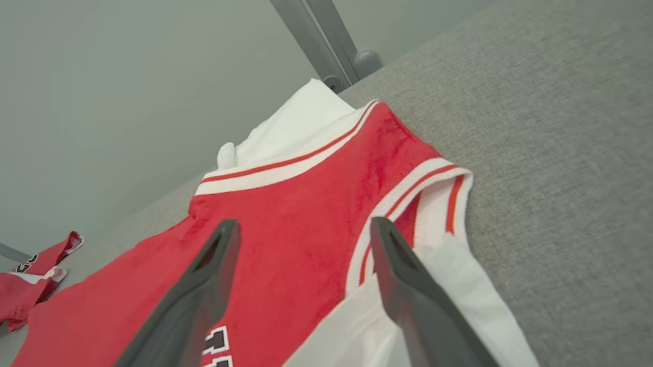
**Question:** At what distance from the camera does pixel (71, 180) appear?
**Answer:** Its depth is about 65.3 cm.

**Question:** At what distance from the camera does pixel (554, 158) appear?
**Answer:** Its depth is about 14.7 cm.

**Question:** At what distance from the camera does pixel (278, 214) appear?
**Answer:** Its depth is about 20.4 cm.

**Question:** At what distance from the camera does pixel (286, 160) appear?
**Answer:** Its depth is about 22.7 cm.

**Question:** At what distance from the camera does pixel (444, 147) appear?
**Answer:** Its depth is about 17.9 cm.

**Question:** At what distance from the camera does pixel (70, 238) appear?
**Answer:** Its depth is about 45.4 cm.

